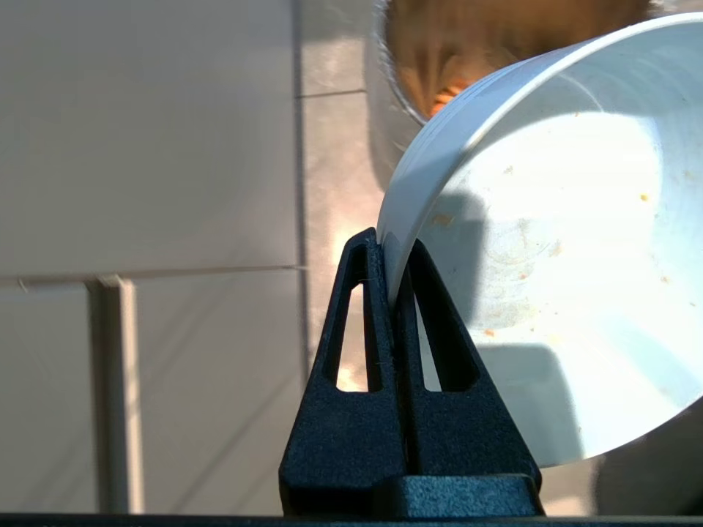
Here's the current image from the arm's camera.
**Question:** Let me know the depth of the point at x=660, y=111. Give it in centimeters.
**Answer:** Around 14.4 centimeters.

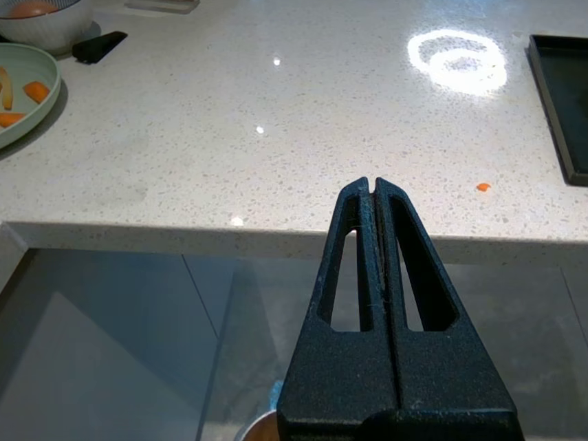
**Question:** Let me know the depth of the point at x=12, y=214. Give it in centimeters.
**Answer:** Around 39.0 centimeters.

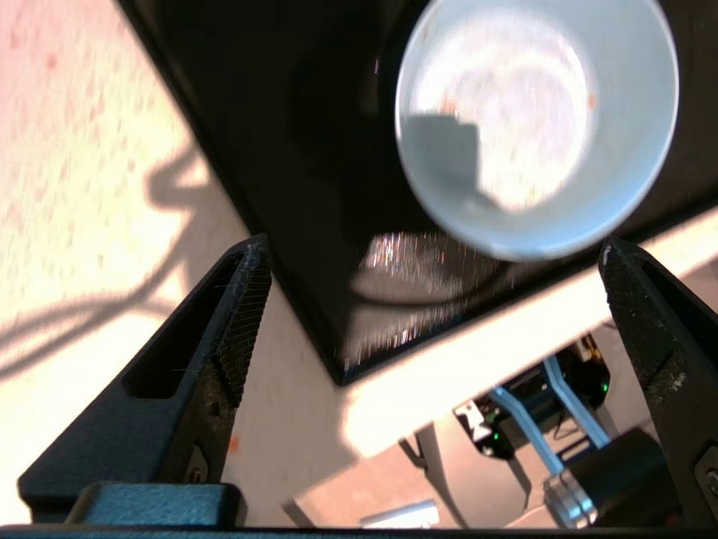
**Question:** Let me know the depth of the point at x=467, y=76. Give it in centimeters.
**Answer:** Around 21.1 centimeters.

